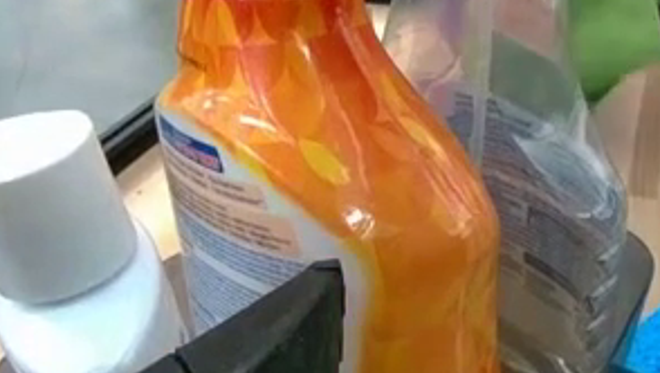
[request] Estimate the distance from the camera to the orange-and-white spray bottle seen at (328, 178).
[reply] 18.6 centimeters
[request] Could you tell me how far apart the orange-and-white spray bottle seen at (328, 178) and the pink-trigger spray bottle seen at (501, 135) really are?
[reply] 6.2 centimeters
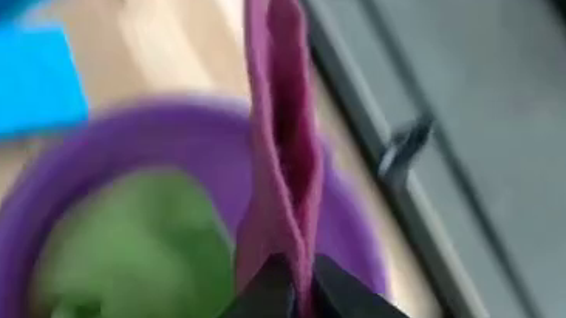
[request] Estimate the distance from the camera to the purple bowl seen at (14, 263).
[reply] 17.3 centimeters
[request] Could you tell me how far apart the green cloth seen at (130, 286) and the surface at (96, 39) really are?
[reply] 21.2 centimeters
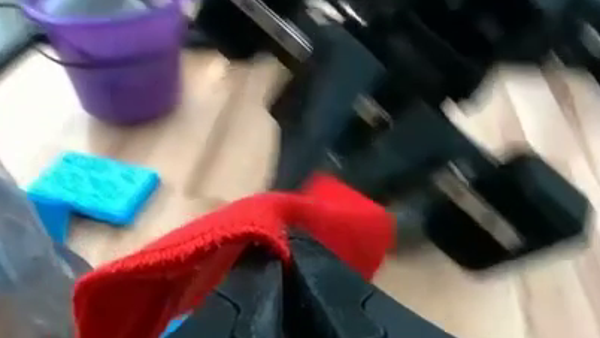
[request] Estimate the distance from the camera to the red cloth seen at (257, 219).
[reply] 9.9 centimeters
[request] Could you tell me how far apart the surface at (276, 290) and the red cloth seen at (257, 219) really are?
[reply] 2.6 centimeters
